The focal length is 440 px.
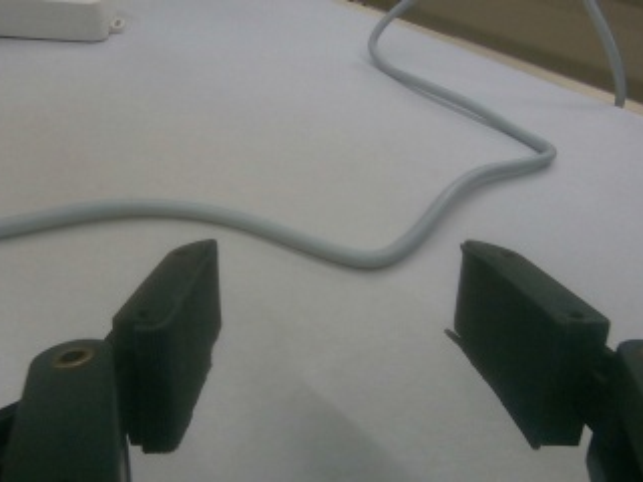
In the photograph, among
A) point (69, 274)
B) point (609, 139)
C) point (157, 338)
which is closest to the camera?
point (157, 338)

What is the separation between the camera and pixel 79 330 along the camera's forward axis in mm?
145

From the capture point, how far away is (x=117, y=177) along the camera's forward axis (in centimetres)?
20.5

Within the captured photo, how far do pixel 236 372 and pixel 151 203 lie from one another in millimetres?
91

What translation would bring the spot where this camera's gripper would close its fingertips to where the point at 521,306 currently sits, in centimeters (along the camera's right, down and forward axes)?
(3.1, 0.5, -3.5)

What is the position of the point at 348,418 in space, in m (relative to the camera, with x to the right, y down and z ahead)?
(0.008, 0.057, 0.140)

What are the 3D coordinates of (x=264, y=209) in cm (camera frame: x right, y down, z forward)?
(-2.7, -1.5, 20.5)

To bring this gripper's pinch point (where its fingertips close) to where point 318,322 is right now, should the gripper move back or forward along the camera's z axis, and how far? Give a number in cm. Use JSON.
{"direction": "forward", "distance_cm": 5.1}

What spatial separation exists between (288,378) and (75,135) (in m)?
0.176

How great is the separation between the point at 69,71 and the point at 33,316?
195mm

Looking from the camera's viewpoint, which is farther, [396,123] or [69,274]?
[396,123]

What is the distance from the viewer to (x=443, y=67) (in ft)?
1.210

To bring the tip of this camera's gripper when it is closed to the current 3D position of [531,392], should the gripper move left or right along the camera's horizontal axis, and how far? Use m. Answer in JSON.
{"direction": "right", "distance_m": 0.032}

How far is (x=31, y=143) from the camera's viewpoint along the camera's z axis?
0.700ft

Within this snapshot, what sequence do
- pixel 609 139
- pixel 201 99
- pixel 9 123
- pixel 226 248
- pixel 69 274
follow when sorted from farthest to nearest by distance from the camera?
1. pixel 609 139
2. pixel 201 99
3. pixel 9 123
4. pixel 226 248
5. pixel 69 274

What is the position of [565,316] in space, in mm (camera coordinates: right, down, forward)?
(38, 12, 70)

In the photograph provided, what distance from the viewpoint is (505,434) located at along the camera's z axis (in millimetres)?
144

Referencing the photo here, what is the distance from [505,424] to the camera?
14.6 cm

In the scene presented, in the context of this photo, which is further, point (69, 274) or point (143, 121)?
point (143, 121)

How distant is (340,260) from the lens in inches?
7.32

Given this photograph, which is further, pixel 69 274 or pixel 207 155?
pixel 207 155

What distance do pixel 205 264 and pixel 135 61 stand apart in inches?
10.57

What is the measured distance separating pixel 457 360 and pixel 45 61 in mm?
306

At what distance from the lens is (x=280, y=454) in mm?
128

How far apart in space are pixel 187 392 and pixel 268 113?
22.5 cm

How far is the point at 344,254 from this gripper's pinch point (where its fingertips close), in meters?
0.075

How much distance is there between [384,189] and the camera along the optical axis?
0.232 metres
